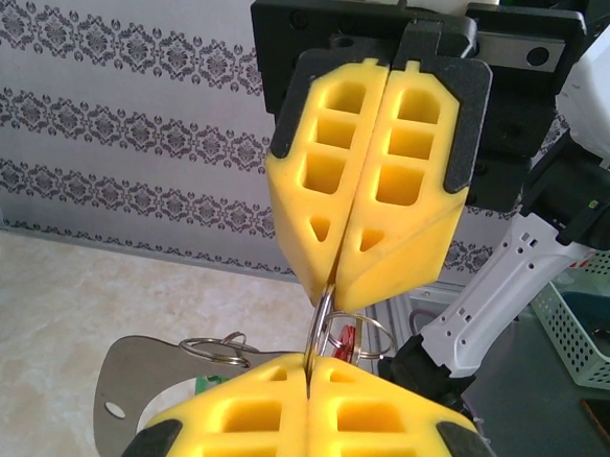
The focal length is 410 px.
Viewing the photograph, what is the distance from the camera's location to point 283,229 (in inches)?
4.37

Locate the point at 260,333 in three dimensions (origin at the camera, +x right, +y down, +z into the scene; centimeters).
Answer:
(-7.0, 16.5, 64.8)

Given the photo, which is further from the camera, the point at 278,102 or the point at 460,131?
the point at 278,102

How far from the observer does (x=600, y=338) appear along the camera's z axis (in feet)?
2.47

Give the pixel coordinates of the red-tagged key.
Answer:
[344, 341]

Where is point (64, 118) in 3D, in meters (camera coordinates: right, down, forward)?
(-0.400, -0.183, 0.677)

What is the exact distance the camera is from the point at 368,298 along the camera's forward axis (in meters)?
0.10

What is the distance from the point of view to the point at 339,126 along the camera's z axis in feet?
0.36

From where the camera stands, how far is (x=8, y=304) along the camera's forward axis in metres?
0.60

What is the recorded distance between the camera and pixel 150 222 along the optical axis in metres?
0.79

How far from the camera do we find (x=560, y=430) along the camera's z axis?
596mm

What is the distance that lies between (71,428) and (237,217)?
41.6cm

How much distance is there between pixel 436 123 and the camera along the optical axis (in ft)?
0.36

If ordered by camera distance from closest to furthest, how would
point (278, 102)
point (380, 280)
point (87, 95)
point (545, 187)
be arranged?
point (380, 280) < point (278, 102) < point (545, 187) < point (87, 95)

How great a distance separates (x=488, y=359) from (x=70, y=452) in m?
0.61

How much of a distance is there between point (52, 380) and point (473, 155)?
59.6cm

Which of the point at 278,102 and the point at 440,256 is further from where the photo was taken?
the point at 278,102

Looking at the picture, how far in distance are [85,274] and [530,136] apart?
2.312ft
